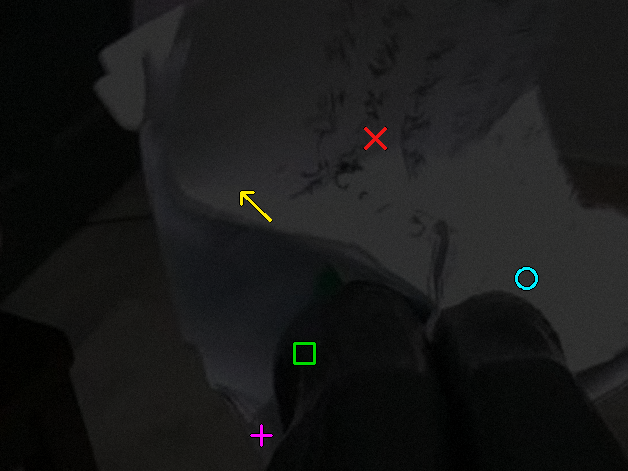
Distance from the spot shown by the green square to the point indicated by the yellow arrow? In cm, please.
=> It's about 2.7 cm.
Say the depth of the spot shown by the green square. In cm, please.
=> Depth: 8.8 cm.
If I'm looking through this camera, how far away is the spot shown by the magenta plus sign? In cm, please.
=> It's about 11.9 cm away.
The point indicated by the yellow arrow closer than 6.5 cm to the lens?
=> No.
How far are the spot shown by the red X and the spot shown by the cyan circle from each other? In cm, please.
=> 2.8 cm or so.
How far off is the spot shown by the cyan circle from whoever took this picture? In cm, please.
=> Roughly 12.4 cm.
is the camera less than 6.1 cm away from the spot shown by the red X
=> No.
